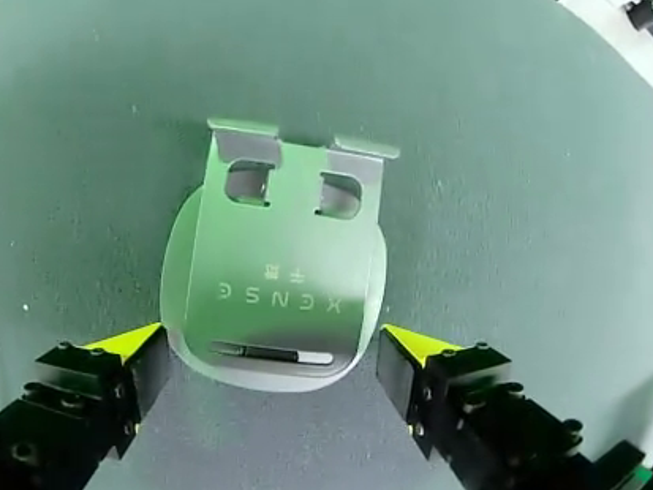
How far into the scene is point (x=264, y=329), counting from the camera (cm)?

Around 10.3 centimeters.

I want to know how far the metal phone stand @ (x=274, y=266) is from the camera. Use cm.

Looks like 10.4 centimeters.

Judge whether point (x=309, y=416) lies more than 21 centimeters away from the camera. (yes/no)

No

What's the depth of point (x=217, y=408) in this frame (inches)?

Its depth is about 4.7 inches.

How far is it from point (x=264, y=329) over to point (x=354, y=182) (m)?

About 0.057 meters apart.

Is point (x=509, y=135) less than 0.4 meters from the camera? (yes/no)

Yes

